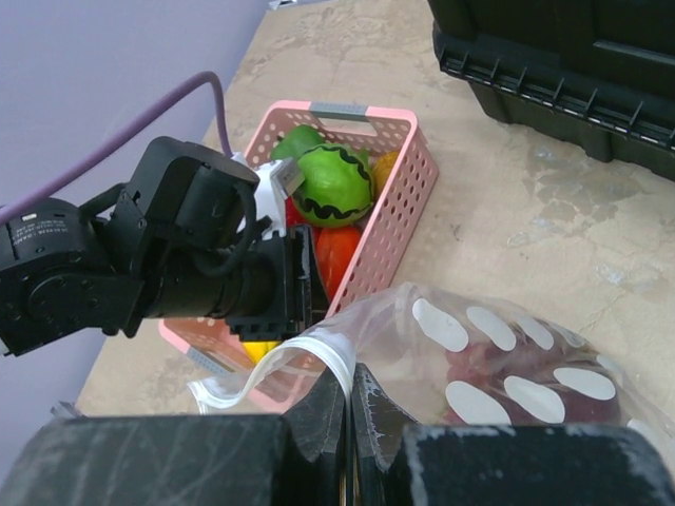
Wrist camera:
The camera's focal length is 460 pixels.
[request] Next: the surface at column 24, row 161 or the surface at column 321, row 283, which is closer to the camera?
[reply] the surface at column 321, row 283
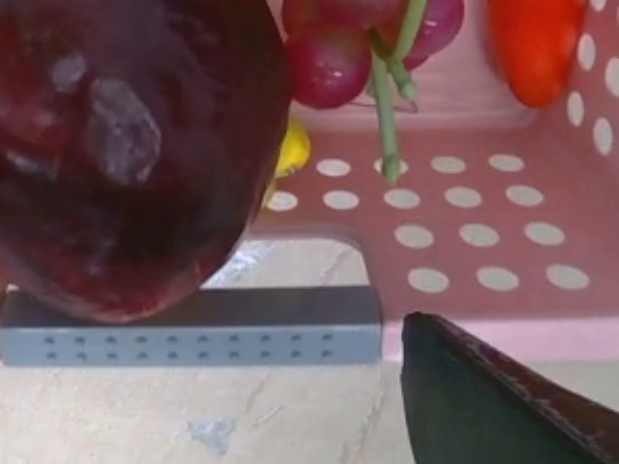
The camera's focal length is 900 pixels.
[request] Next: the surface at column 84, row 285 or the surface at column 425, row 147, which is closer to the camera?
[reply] the surface at column 84, row 285
